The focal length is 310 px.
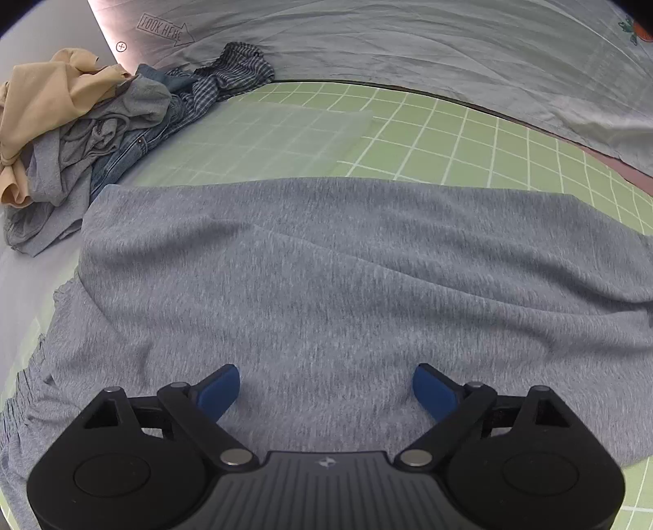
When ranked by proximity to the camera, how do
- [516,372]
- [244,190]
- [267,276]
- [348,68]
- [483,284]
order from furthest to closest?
[348,68]
[244,190]
[267,276]
[483,284]
[516,372]

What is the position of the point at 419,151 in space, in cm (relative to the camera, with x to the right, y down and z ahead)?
(8.4, -13.2, 24.5)

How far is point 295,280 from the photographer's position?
0.169 metres

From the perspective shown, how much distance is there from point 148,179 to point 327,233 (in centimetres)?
25.1

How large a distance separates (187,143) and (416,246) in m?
0.309

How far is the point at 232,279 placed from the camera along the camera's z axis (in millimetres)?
176

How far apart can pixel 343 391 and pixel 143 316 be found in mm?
132

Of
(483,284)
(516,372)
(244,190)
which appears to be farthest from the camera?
(244,190)

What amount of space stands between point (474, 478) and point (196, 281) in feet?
0.579

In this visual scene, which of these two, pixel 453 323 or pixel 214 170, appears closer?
pixel 453 323

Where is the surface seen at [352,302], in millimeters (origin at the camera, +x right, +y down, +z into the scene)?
(14, 2, 160)

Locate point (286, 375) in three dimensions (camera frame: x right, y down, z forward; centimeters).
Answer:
(-2.0, 3.9, 14.9)

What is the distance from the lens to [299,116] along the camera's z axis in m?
0.301

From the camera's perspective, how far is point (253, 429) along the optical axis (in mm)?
139

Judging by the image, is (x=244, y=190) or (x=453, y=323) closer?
(x=453, y=323)

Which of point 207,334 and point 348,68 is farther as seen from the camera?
point 348,68

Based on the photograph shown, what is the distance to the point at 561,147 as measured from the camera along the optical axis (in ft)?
0.773

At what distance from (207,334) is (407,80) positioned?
1.184 ft

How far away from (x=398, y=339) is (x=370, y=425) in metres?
0.045

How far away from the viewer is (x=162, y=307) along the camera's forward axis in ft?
0.564

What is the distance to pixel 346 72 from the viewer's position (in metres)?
0.326

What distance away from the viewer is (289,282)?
0.169 metres

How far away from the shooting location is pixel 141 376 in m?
0.153
